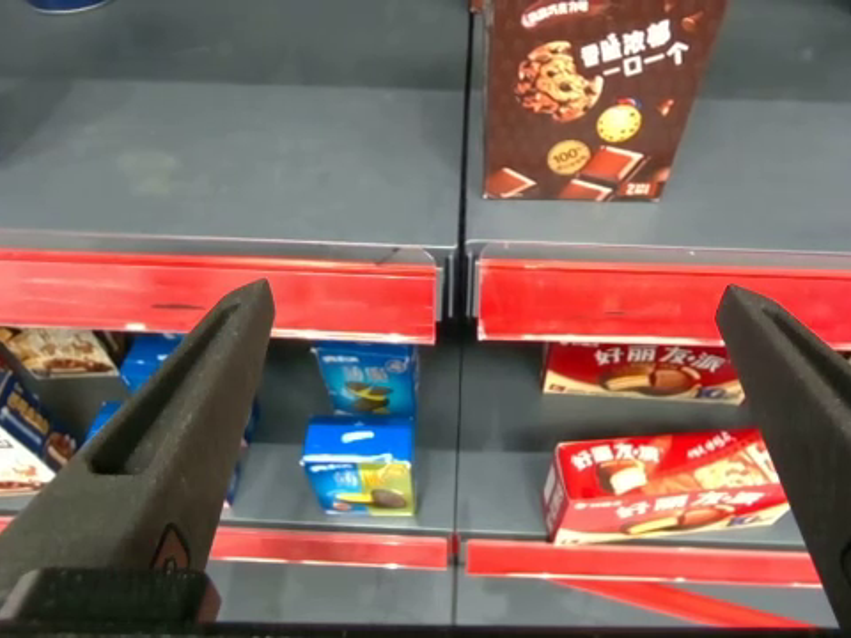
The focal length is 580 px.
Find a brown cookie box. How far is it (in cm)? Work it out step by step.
Pixel: (605, 89)
Edge pixels: (486, 101), (694, 101)
Apparent size = 694 − 486 = 208 px
Physical size ≈ 9.7 cm
Distance from the camera = focal length × physical size / apparent size = 580 × 9.7 / 208 = 27.0 cm
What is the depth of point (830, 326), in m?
0.298
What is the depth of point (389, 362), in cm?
55.9
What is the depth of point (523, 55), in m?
0.248
